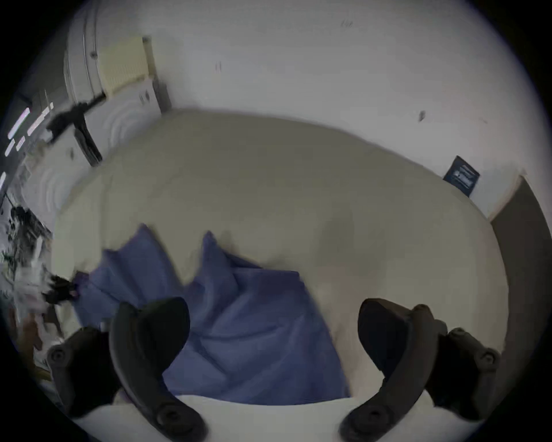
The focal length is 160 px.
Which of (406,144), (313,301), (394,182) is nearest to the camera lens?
(313,301)

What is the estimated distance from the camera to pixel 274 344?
0.16 m

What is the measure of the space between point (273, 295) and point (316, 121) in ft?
1.98

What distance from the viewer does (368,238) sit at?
0.818 ft

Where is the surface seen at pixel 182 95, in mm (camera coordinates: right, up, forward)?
(-658, 885, 799)

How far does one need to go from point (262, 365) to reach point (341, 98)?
78.7 cm

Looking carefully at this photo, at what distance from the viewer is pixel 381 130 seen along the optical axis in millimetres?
498

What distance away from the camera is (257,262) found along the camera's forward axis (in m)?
0.23

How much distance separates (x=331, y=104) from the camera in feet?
1.73

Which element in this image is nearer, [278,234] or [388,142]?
[278,234]

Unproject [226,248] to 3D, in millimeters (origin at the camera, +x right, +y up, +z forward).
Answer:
(-76, -41, 241)

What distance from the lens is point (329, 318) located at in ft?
0.60

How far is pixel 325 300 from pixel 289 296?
5.0cm

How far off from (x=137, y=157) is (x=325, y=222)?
672 millimetres

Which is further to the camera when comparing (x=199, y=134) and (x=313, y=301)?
(x=199, y=134)

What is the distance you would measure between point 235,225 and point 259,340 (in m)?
0.18

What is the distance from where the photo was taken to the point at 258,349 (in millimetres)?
160

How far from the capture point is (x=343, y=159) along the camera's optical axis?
0.38 m

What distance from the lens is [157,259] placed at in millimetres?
225

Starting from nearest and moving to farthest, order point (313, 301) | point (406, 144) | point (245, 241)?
point (313, 301) → point (245, 241) → point (406, 144)

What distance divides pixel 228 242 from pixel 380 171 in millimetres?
397

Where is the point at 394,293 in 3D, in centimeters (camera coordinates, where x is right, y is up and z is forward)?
(18.3, -11.1, 19.3)

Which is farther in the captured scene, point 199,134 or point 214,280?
point 199,134
